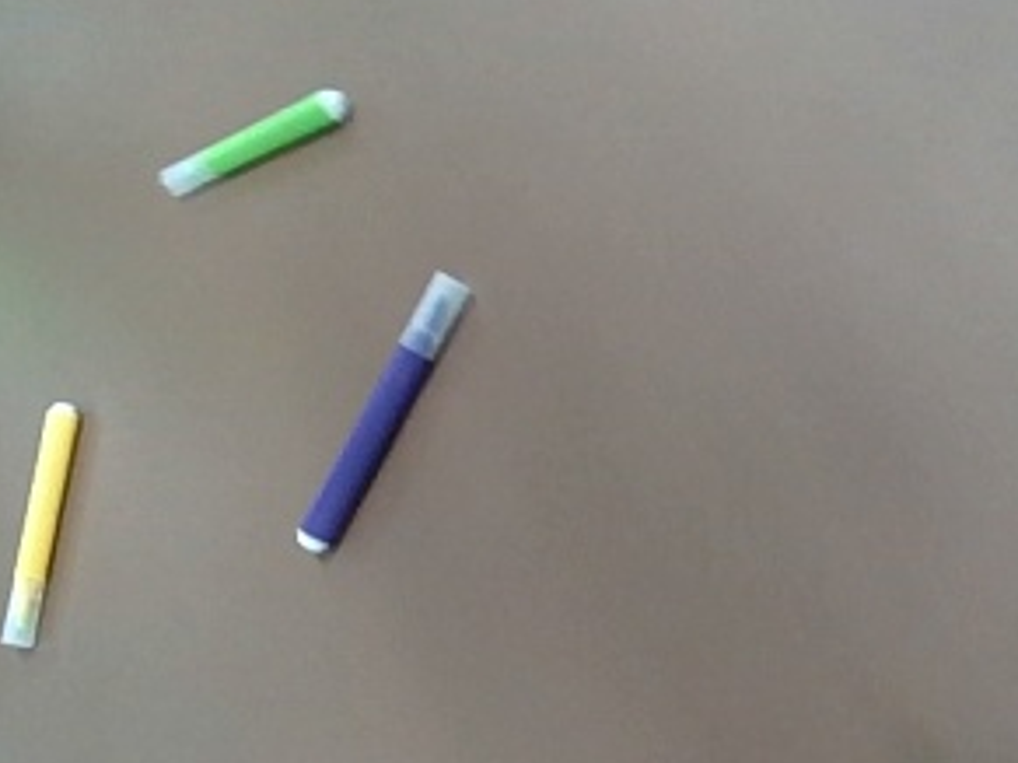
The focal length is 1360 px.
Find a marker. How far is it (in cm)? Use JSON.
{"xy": [446, 299], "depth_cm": 57.5}
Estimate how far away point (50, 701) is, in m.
0.683
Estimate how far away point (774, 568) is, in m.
0.453
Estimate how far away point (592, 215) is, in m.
0.546
